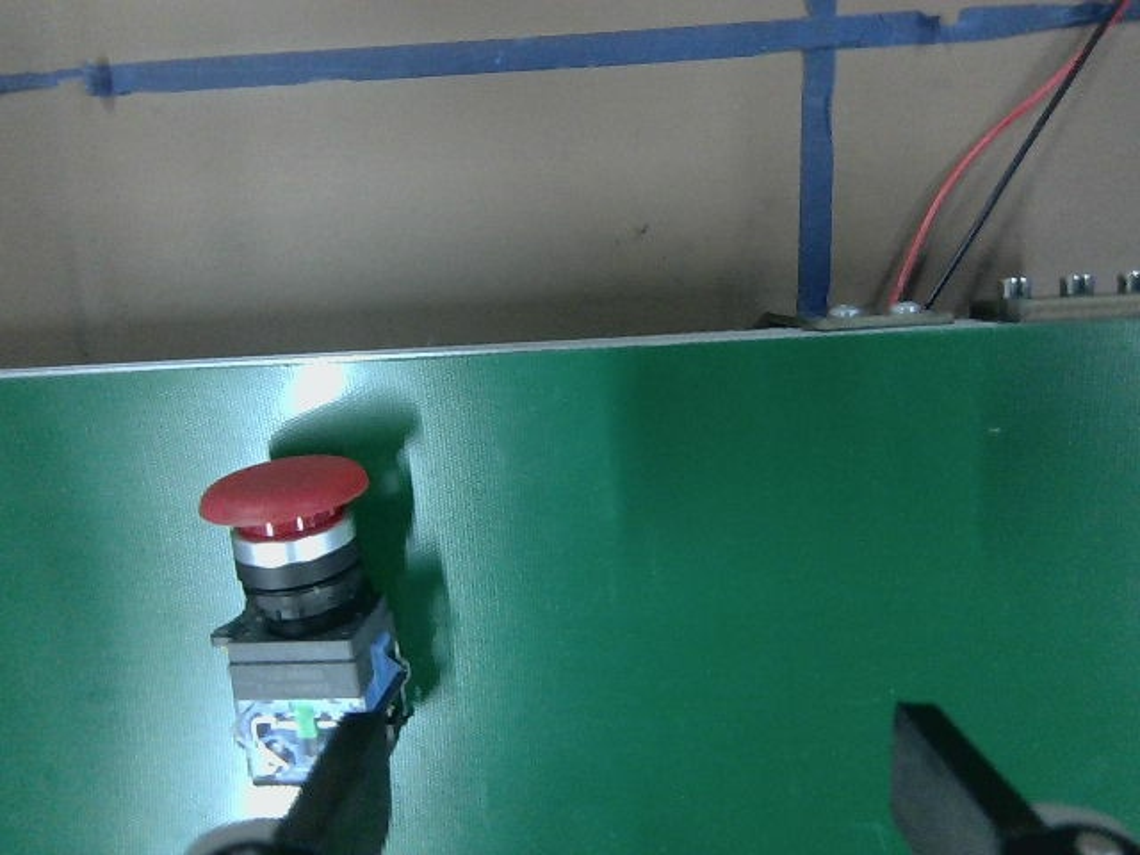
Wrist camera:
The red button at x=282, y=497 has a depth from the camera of 196 millimeters.
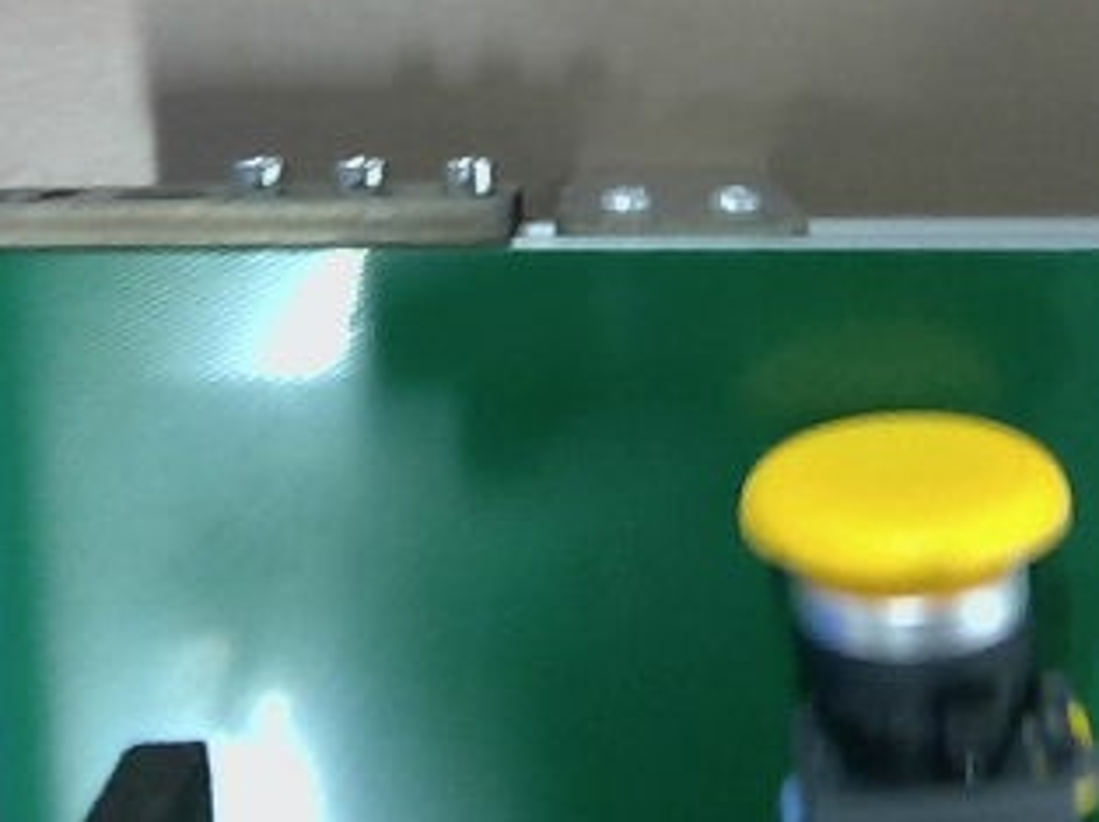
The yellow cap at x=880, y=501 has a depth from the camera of 211 millimeters.
